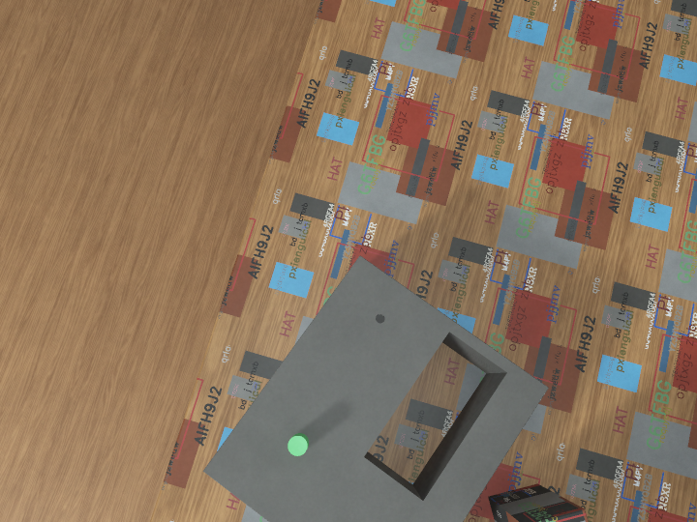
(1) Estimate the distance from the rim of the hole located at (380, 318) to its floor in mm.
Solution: 4 mm
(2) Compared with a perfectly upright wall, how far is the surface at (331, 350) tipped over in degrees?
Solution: 90°
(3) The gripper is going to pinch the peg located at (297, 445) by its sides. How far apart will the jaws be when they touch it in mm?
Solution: 14 mm
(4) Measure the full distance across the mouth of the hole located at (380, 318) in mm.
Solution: 7 mm
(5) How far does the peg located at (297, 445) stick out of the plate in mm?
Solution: 22 mm
